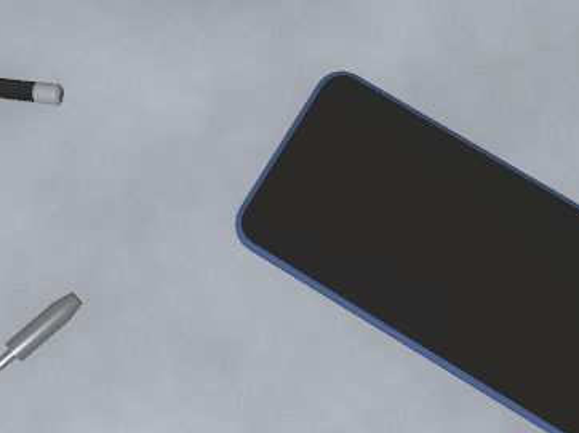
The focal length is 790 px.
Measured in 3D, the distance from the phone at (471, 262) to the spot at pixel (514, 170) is 4cm.
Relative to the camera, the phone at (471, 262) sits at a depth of 28cm.
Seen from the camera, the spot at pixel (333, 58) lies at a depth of 29cm.
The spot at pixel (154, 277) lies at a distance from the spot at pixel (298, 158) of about 7cm.
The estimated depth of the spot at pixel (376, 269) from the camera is 27cm.
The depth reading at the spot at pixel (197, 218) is 28cm.
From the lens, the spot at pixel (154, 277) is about 28cm away.
